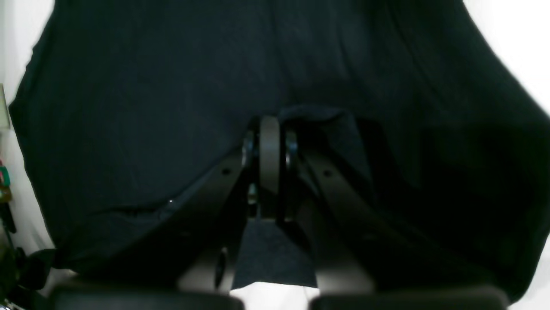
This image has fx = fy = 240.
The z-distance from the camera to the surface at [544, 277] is 10.2 cm.
